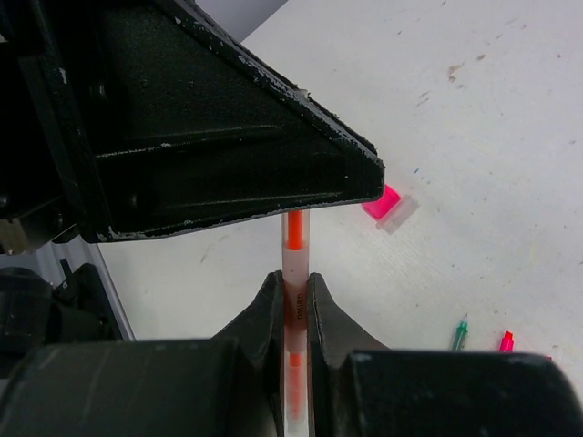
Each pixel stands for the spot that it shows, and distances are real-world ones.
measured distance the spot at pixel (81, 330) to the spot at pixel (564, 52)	22 inches.
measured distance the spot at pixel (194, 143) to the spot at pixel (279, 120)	1 inch.
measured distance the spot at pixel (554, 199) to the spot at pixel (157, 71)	13 inches.
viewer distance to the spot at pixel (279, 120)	4 inches.
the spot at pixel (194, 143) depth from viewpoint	4 inches.
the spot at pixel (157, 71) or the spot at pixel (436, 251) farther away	The spot at pixel (436, 251).
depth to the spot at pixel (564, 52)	14 inches.
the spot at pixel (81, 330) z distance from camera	15 inches.
